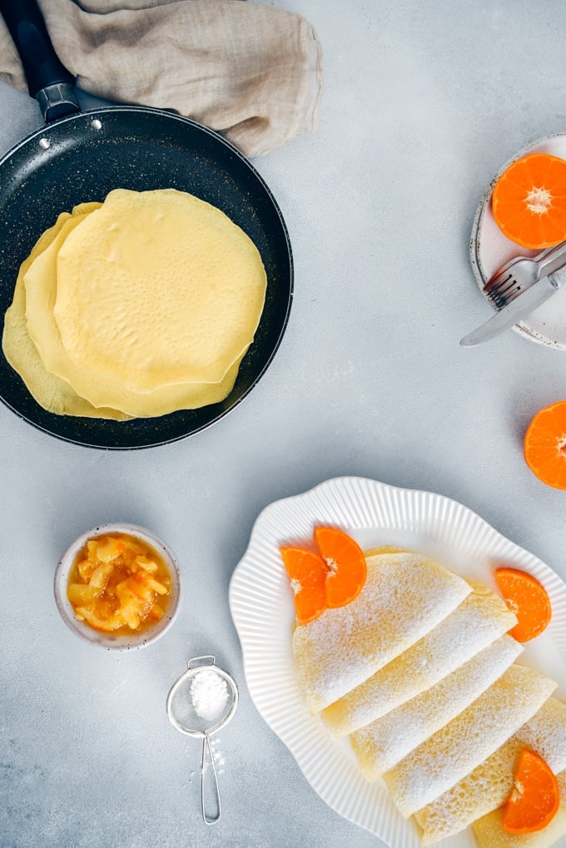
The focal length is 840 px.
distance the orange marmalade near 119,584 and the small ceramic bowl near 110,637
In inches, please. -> 1.6 inches
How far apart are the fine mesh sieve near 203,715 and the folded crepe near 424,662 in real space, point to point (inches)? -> 7.3 inches
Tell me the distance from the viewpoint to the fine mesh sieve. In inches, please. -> 27.1 inches
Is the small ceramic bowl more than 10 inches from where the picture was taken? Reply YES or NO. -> YES
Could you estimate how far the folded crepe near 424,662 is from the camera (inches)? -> 26.0 inches
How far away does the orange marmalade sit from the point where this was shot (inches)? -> 25.7 inches
